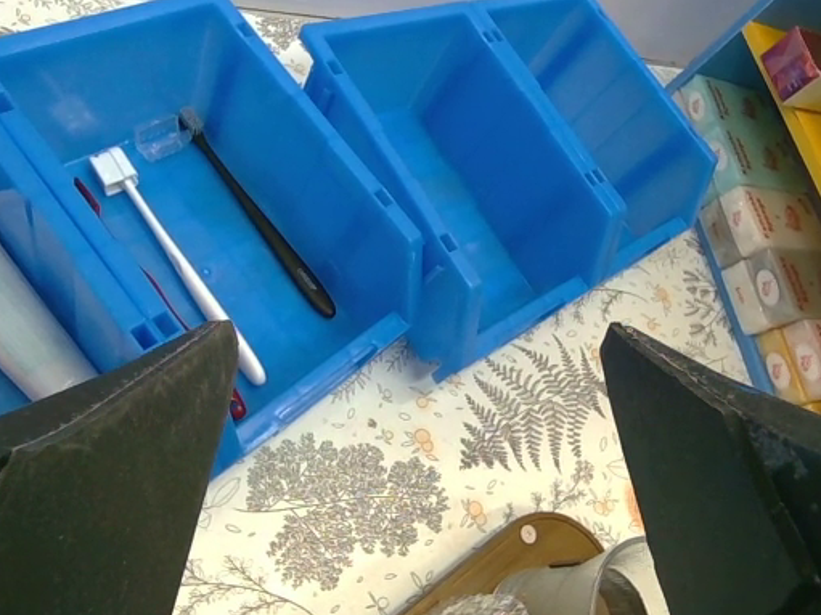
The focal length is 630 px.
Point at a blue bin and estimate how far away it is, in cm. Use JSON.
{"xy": [73, 87], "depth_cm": 35.5}
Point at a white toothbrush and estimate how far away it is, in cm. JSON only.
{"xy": [111, 164], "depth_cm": 40.5}
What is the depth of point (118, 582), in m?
0.09
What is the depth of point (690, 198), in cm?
56.0
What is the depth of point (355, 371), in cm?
39.9
